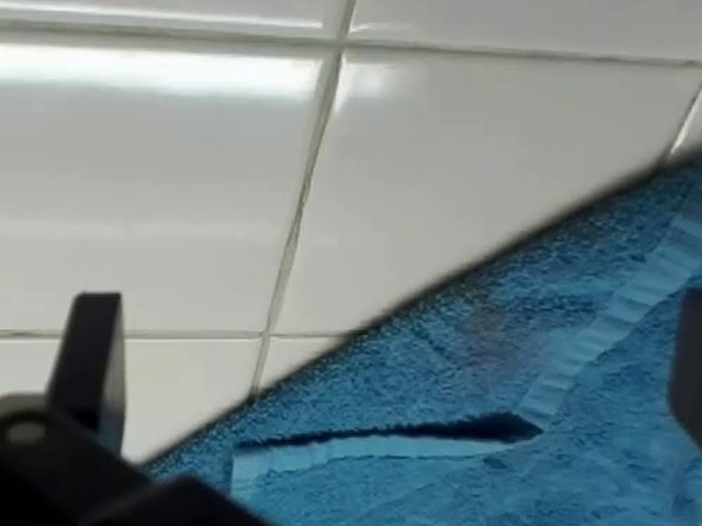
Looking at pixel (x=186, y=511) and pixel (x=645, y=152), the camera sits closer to pixel (x=186, y=511).
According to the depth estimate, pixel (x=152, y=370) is 347 mm from the camera.
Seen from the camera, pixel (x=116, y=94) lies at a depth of 268 mm.
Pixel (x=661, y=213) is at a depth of 328 mm.
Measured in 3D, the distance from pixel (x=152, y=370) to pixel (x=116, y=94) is 114 mm.
